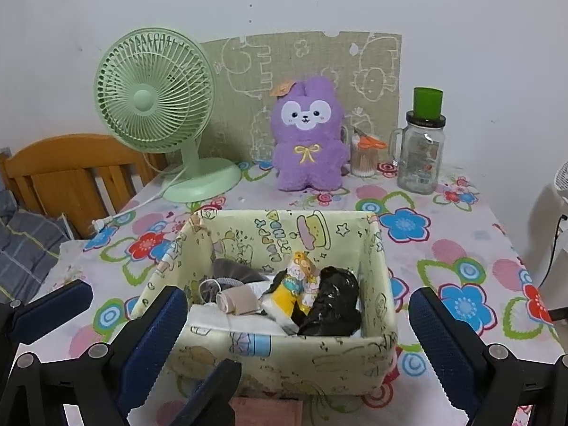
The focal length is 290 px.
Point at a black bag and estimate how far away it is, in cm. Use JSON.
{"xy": [333, 302], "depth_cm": 25.6}
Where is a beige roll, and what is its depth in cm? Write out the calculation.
Position in the image: (236, 299)
Opposite edges: (217, 307), (257, 296)
Apparent size = sqrt((257 - 217)**2 + (307 - 296)**2) = 41 px
Actual size ~ 3.8 cm
Depth = focal length * actual size / apparent size = 290 * 3.8 / 41 = 26.9 cm
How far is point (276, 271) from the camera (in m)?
0.328
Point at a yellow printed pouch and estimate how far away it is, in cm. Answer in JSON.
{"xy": [295, 281], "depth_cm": 26.9}
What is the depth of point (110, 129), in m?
0.419
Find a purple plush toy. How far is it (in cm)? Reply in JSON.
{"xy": [307, 134], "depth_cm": 49.4}
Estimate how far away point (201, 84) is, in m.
0.394
